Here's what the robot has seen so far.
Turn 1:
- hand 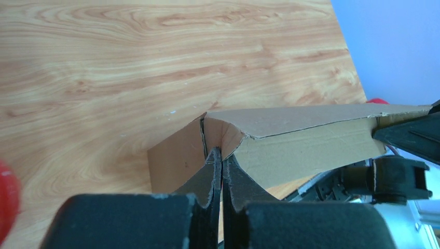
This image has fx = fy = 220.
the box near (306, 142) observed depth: 212 millimetres.
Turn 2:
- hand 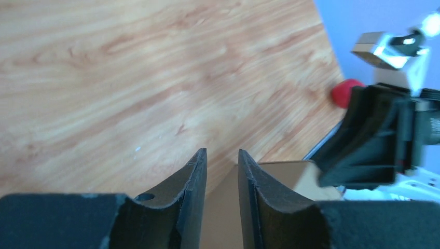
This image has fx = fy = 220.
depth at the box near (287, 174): 278 millimetres.
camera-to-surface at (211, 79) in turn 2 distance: 413 millimetres.
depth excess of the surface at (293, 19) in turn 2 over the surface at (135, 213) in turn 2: 514 millimetres.
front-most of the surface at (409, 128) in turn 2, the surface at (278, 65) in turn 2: The surface at (409, 128) in turn 2.
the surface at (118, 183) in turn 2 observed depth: 318 millimetres.
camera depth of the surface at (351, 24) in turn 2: 611 millimetres.
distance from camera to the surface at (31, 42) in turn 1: 268 millimetres.
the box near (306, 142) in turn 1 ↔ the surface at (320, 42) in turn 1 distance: 478 millimetres.
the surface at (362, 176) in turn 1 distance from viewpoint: 461 millimetres.
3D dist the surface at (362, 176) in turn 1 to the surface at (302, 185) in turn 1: 128 millimetres.
